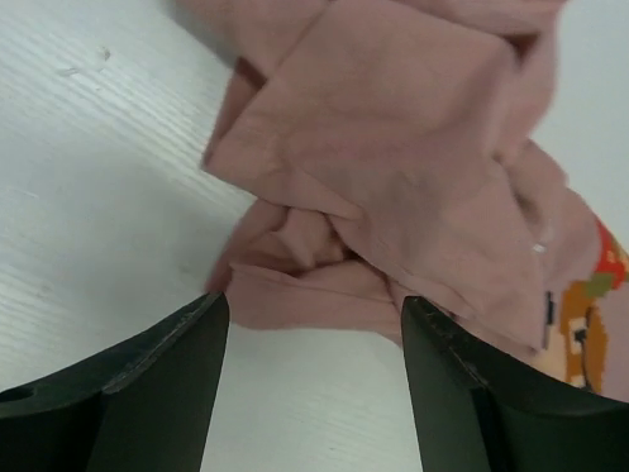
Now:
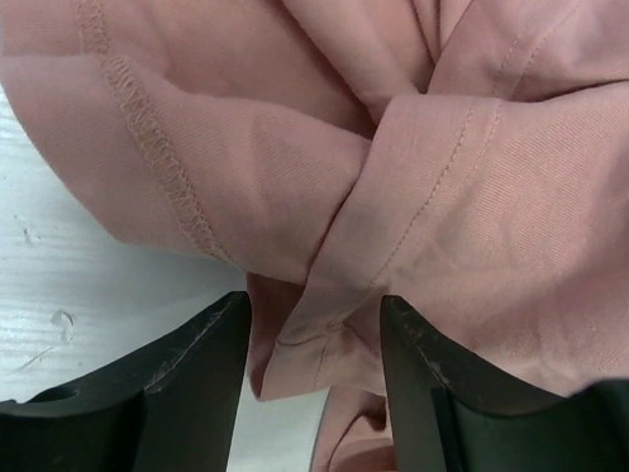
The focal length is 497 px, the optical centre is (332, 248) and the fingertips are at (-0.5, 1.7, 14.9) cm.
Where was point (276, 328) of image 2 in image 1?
[234, 115]
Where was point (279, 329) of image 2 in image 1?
[236, 117]
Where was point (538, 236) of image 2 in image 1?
[418, 99]
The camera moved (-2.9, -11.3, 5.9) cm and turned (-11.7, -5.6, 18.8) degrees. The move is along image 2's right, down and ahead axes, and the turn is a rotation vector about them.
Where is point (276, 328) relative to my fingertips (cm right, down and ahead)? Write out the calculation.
Same point in image 1: (234, 115)
Lens distortion: small
Without the rotation = (234, 115) rotated by (11.7, 5.6, -18.8) degrees = (221, 38)
Shift in y = 38 - 328 = -290 px
Pixels from centre = 38 - 248 = -210 px
Depth = (focal length * move down - pixels from centre * move ahead) / shift = (497 * (-11.3) - (-210) * 5.9) / (-290) = (-5616.1 - (-1239)) / (-290) = -4377.1 / (-290) = 15.1 cm
Right of the camera = (x - centre x) * depth / focal length = (276 - 332) * 15.1 / 497 = -1.7 cm
Down from the camera = (y - centre y) * depth / focal length = (328 - 248) * 15.1 / 497 = 2.4 cm
From the fingertips = (right, down, depth) - fingertips = (-1.7, 2.4, 15.1) - (-0.5, 1.7, 14.9) = (-1.2, 0.7, 0.2) cm
Between the fingers? yes
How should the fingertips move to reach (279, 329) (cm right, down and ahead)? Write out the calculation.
Same point in image 1: (236, 117)
Lens distortion: small
Without the rotation = (236, 117) rotated by (11.7, 5.6, -18.8) degrees = (224, 40)
Shift in y = 40 - 329 = -289 px
Pixels from centre = 40 - 248 = -208 px
Depth = (focal length * move down - pixels from centre * move ahead) / shift = (497 * (-11.3) - (-208) * 5.9) / (-289) = (-5616.1 - (-1227.2)) / (-289) = -4388.9 / (-289) = 15.2 cm
Right of the camera = (x - centre x) * depth / focal length = (279 - 332) * 15.2 / 497 = -1.6 cm
Down from the camera = (y - centre y) * depth / focal length = (329 - 248) * 15.2 / 497 = 2.5 cm
From the fingertips = (right, down, depth) - fingertips = (-1.6, 2.5, 15.2) - (-0.5, 1.7, 14.9) = (-1.1, 0.8, 0.3) cm
Between the fingers? yes
